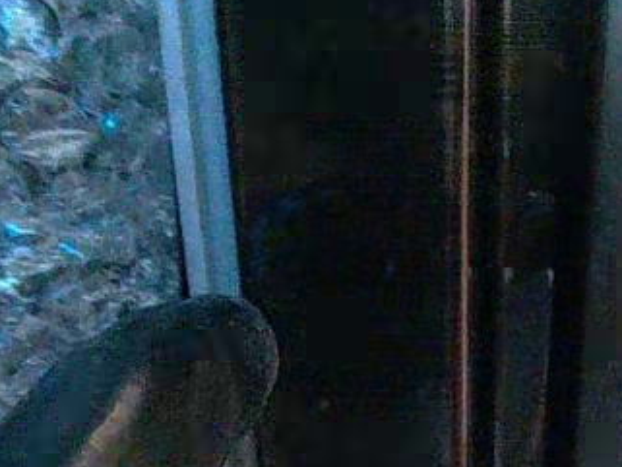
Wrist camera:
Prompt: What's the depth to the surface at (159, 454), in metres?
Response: ~0.074 metres.

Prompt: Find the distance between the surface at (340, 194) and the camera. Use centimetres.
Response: ~11.9 centimetres.

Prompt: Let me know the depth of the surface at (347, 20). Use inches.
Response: ~4.3 inches.

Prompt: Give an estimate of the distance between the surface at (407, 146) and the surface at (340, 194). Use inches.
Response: ~0.5 inches.

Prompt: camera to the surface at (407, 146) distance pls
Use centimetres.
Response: ~11.7 centimetres.

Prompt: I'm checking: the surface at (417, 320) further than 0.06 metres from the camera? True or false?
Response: True.

